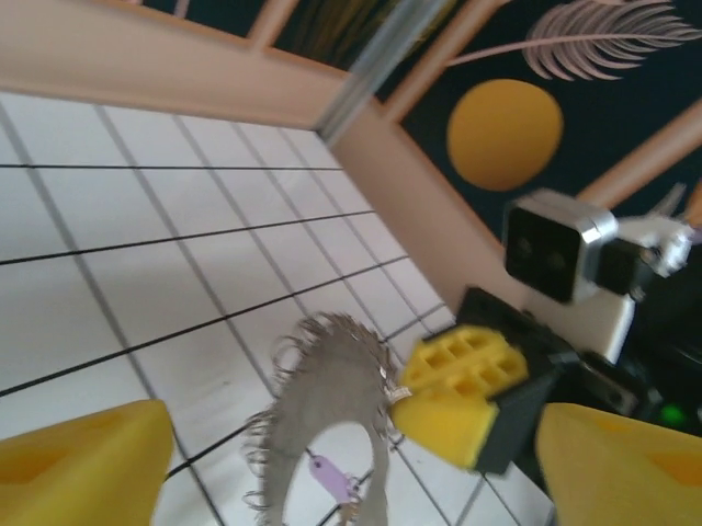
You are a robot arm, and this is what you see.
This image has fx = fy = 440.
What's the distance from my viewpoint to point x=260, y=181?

606 millimeters.

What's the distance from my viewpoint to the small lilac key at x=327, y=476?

386 millimeters.

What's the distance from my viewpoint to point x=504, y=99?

695 millimeters.

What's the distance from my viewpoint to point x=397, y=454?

454 millimeters.

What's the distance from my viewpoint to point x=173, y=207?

471 millimeters.

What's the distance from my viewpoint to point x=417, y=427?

179 millimeters.

